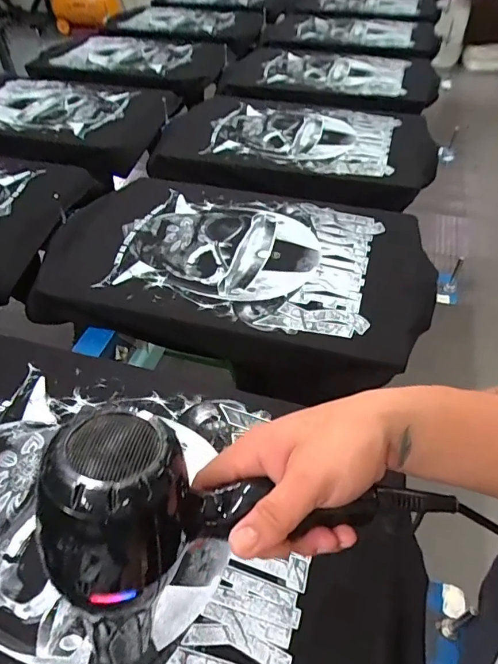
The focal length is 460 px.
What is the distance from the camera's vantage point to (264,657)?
414 millimetres

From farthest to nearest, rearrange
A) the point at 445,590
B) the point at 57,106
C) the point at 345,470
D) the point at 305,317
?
the point at 57,106
the point at 305,317
the point at 445,590
the point at 345,470

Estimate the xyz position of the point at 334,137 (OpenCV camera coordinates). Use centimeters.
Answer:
(21.8, -49.3, 116.1)

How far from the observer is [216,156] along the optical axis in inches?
42.51

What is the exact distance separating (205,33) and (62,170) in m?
1.120

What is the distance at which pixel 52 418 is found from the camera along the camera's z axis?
59.0cm

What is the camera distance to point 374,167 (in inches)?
40.81

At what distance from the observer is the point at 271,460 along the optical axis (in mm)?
287

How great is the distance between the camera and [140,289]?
0.761m

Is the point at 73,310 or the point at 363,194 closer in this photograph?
the point at 73,310

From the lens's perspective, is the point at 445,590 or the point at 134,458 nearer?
the point at 134,458

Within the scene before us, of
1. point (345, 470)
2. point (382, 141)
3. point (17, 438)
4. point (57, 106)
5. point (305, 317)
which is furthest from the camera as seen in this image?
point (57, 106)

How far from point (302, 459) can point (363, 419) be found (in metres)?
0.048

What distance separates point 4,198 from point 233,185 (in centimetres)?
49.2

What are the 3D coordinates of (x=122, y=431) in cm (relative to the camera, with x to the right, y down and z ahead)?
(-6.9, 5.5, 25.1)

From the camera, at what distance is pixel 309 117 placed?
122.0cm

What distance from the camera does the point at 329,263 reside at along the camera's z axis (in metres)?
0.802

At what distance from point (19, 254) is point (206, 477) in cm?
73.6

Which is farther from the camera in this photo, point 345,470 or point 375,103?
point 375,103

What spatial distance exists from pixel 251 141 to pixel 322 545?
1.041m

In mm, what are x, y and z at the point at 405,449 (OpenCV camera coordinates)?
(106, 79, 310)

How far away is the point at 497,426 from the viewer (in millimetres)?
328

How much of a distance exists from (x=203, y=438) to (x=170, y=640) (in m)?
0.210
